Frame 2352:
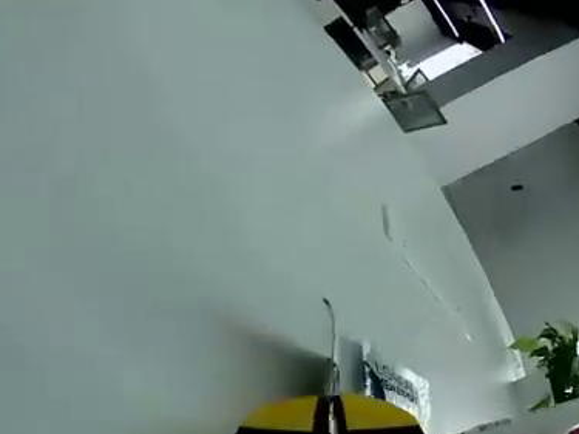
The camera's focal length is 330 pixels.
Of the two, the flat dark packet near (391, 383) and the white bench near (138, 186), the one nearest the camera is the white bench.
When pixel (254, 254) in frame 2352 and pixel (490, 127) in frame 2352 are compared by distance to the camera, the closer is pixel (254, 254) in frame 2352.
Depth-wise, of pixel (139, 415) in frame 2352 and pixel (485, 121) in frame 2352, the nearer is pixel (139, 415) in frame 2352.
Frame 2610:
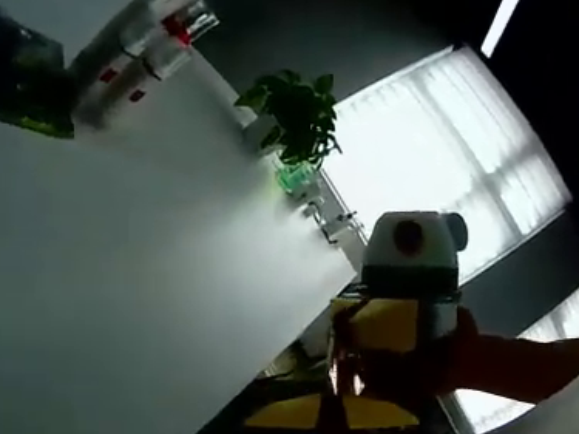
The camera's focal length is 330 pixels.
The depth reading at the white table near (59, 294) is 6.3 in.
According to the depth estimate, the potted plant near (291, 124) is 42.7 in from the camera.
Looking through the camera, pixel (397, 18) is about 98.4 in away.
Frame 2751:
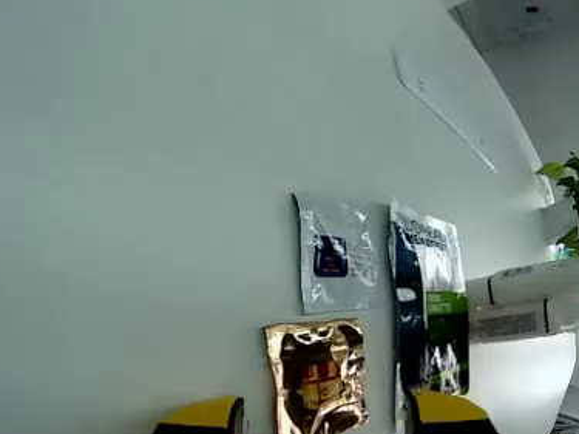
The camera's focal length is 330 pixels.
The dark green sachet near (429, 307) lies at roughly 8.5 in from the camera.
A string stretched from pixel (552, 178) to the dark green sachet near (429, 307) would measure 39.4 in.
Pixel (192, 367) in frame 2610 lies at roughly 9.2 in from the camera.
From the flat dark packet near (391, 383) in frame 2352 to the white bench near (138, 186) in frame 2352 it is 7.7 in.
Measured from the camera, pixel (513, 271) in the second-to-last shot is 81.5 in away.
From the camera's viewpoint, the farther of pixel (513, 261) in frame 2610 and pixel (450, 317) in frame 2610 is pixel (513, 261) in frame 2610.
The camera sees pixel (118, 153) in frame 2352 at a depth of 5.0 in.
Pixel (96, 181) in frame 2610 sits 10.0 in from the camera.
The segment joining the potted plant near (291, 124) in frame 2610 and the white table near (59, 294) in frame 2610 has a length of 39.5 in.
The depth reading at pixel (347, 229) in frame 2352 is 10.5 in.
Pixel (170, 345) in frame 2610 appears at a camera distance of 9.0 in.
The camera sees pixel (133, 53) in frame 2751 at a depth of 5.2 in.
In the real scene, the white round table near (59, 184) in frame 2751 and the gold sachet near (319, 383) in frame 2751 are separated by 5.7 in, point to point.
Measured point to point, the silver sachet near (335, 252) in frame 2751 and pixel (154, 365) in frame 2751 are 4.4 in apart.
